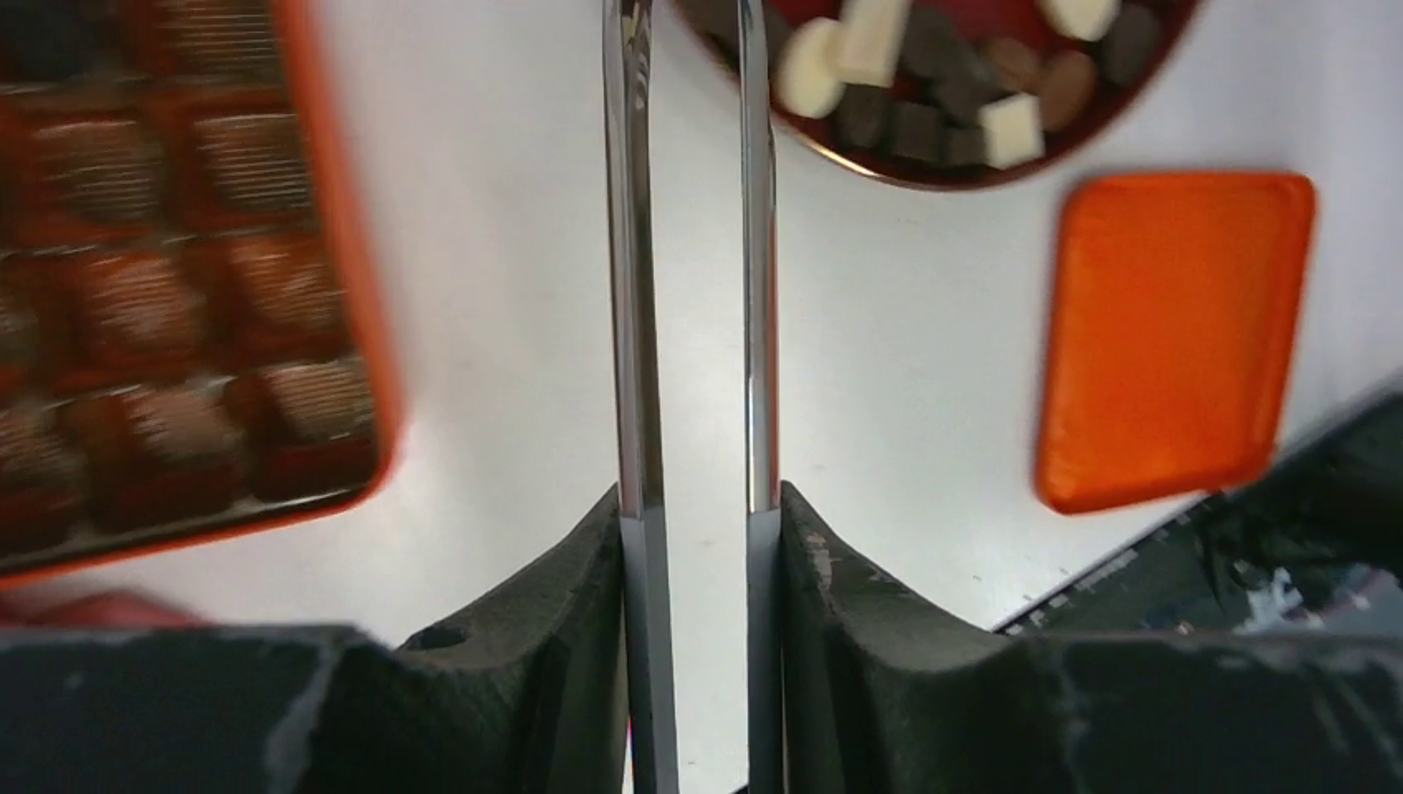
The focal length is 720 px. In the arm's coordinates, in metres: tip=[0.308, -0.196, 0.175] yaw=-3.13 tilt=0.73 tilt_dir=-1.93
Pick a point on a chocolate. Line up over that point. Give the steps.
Chocolate: pixel (1064, 91)
Where the gripper would land: (584, 366)
Offset right in the image ~ 0.221 m
Offset up in the image ~ 0.118 m
Image right, in the arm's axes = (cos(yaw), sin(yaw)) = (cos(-3.13), sin(-3.13)) = (-1.000, -0.012)
Image up, in the arm's axes = (-sin(yaw), cos(yaw)) = (0.012, -1.000)
Move = offset right * image right + offset up * image up = 0.221 * (-1.000, -0.012) + 0.118 * (0.012, -1.000) = (-0.220, -0.121) m
New position = tip + move = (0.308, -0.196) + (-0.220, -0.121) = (0.088, -0.317) m
Length of the move = sqrt((-0.220)**2 + (-0.121)**2) = 0.251 m
Lined up to begin with (within 0.02 m)? 0.251 >= 0.02, so no
